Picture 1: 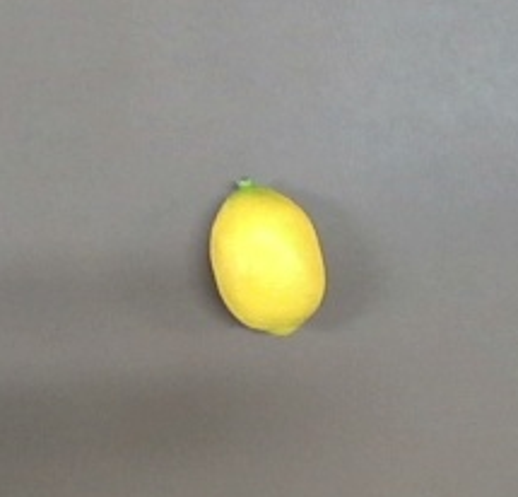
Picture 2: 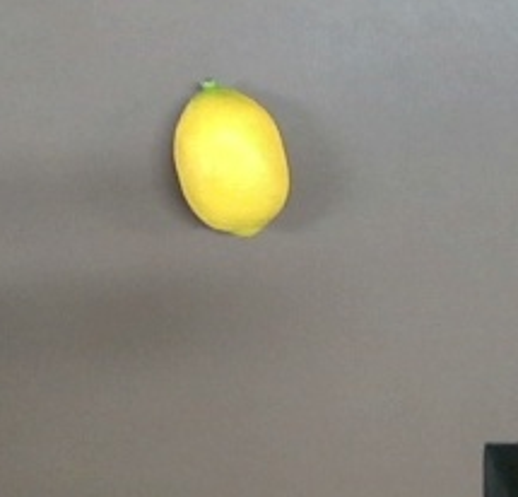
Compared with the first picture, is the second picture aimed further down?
Yes.
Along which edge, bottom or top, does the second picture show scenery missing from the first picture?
Bottom.
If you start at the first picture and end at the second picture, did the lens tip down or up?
Down.
